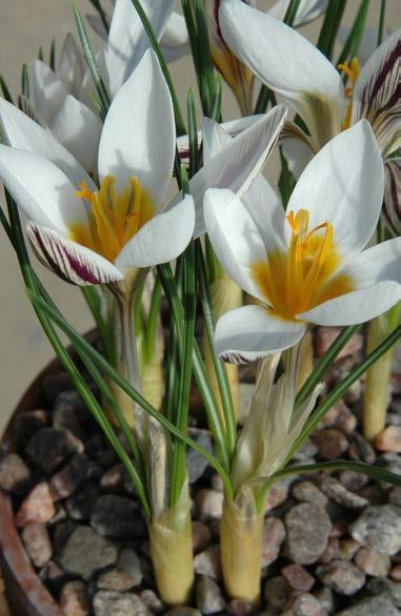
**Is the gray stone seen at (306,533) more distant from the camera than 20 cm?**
yes

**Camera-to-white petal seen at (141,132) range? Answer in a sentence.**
I'd estimate 28.3 cm.

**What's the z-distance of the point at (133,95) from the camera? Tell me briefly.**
About 27.9 cm from the camera.

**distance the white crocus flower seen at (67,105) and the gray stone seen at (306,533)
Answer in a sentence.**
It comes to 12.2 cm.

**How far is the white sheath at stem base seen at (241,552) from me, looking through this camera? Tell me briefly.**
Roughly 31.7 cm.

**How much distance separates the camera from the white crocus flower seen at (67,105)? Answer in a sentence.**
The depth is 30.0 cm.

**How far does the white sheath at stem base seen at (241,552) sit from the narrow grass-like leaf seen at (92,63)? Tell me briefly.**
Estimated: 11.4 cm.

